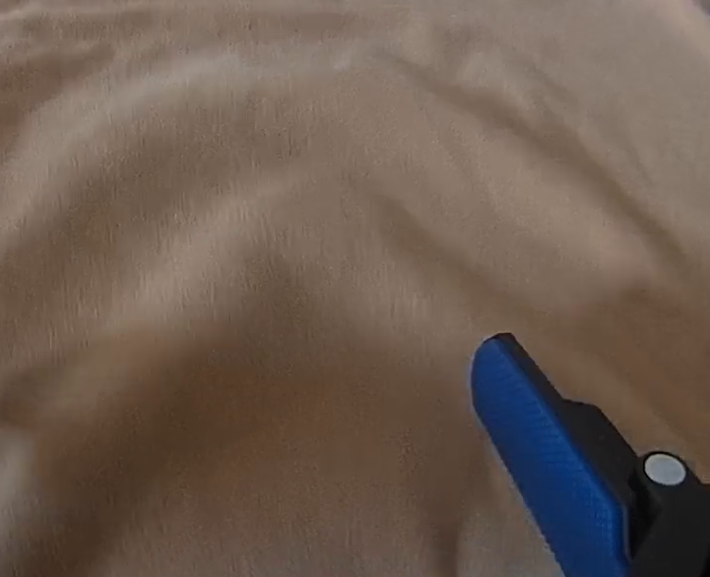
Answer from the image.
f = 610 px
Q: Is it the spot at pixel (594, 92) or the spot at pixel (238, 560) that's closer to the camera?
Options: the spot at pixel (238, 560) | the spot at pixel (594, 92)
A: the spot at pixel (238, 560)
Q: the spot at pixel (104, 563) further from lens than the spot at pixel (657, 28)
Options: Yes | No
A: No
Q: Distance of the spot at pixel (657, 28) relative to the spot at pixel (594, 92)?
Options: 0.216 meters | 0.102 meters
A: 0.102 meters
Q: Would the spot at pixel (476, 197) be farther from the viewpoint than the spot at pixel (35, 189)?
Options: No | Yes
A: Yes
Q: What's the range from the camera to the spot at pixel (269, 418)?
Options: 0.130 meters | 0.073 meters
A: 0.130 meters
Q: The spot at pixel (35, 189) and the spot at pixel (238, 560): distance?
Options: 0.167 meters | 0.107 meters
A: 0.107 meters
